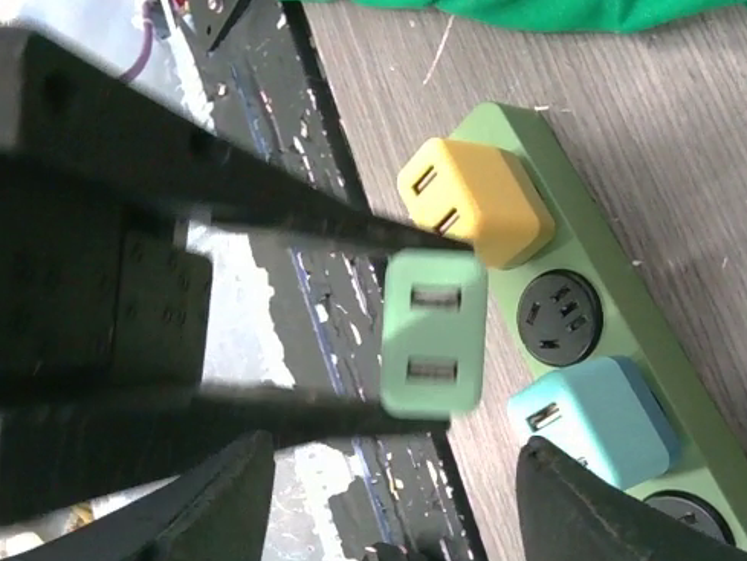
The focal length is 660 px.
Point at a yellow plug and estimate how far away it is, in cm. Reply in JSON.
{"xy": [468, 191], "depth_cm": 21.3}
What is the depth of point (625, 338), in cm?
23.0
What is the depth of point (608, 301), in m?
0.233
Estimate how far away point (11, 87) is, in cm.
10.8
